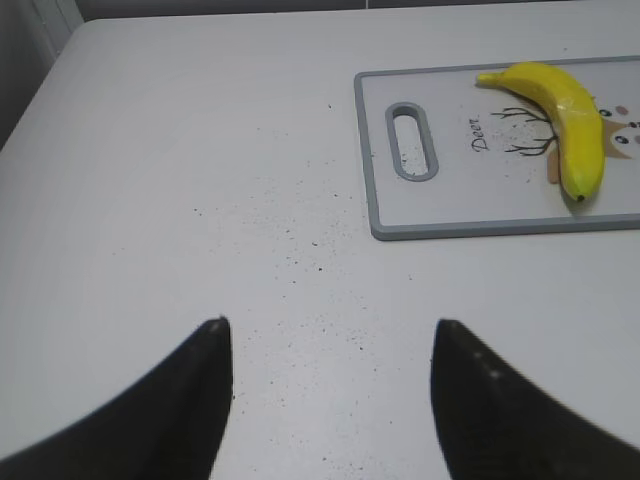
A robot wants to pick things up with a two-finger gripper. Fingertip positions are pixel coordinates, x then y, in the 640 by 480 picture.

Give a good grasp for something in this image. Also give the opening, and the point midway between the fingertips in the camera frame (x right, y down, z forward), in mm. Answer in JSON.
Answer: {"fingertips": [[532, 125], [605, 126]], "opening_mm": 65, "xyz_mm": [228, -92, 460]}

